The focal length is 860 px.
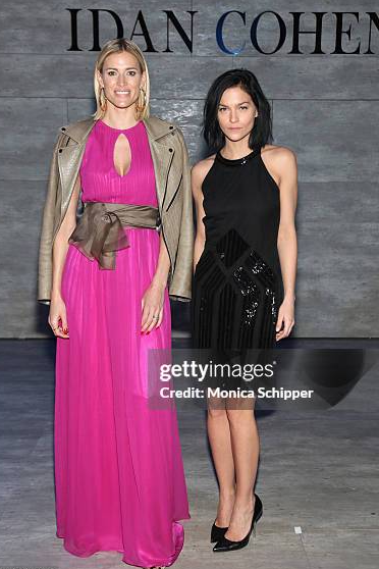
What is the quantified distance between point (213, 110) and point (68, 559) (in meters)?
1.83

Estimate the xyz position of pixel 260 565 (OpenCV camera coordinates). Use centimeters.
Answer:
(27, 108, 332)

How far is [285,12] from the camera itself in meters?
7.45

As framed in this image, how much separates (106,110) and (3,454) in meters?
2.25

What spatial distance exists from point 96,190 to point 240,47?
468cm

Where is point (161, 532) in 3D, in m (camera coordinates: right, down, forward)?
(-0.11, 0.95, 3.30)

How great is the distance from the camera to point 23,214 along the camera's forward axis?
301 inches

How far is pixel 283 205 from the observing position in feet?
10.7

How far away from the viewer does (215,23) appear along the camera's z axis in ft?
24.5

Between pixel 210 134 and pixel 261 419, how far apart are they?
2.55 m

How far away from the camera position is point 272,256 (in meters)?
3.30

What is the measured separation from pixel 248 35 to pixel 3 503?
4.91m

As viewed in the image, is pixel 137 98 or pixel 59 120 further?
pixel 59 120

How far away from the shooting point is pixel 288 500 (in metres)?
4.04

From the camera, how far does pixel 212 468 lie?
4.48m

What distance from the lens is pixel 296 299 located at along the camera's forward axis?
773 centimetres

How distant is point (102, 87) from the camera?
10.5ft

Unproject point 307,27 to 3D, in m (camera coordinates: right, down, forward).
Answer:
(1.02, -2.24, 7.47)

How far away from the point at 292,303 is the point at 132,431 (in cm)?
79

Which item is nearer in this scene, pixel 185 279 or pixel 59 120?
pixel 185 279

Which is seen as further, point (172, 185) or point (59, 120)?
point (59, 120)
